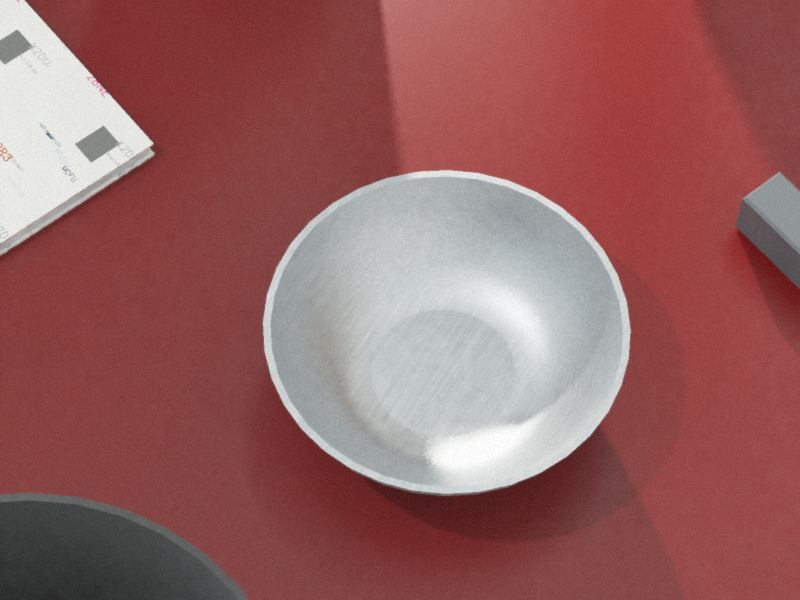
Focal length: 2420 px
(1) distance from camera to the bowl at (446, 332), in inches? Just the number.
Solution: 40.6
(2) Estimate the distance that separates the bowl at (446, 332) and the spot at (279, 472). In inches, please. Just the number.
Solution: 3.7
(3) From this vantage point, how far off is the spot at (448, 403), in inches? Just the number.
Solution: 39.9
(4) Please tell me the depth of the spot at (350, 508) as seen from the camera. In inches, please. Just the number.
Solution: 39.1
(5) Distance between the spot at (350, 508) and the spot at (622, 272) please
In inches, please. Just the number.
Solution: 6.4
